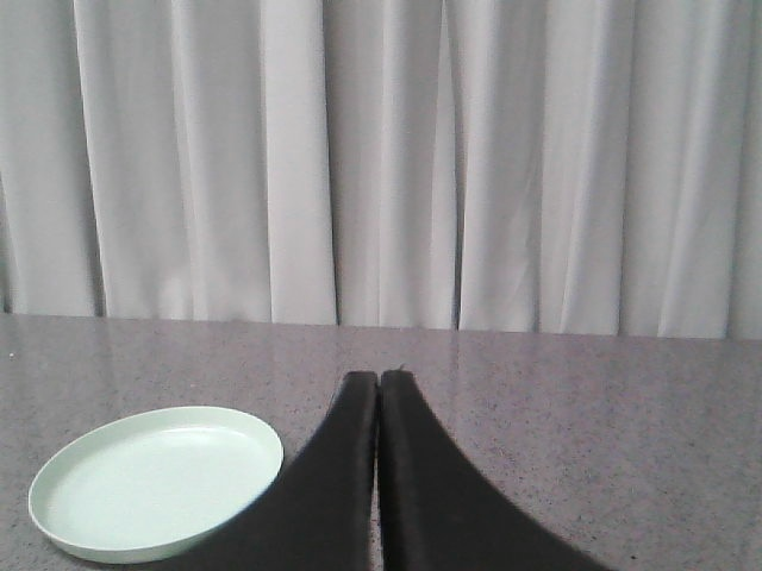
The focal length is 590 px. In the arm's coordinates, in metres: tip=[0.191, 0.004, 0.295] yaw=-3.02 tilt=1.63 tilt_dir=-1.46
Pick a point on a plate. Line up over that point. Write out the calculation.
Plate: pixel (149, 482)
Where the gripper would land: below the picture
Error right in the picture ≈ -0.184 m
Error up in the picture ≈ 0.297 m
Picture right, in the arm's axes = (cos(yaw), sin(yaw)) = (cos(-3.02), sin(-3.02)) = (-0.993, -0.121)
Picture up, in the arm's axes = (-sin(yaw), cos(yaw)) = (0.121, -0.993)
Move = error right × picture right + error up × picture up = -0.184 × (-0.993, -0.121) + 0.297 × (0.121, -0.993) = (0.219, -0.273) m
New position = tip + move = (0.191, 0.004) + (0.219, -0.273) = (0.410, -0.269) m
Length of the move = √(0.219² + (-0.273)²) = 0.350 m
Already lined up (within 0.02 m)? 0.350 ≥ 0.02, so no
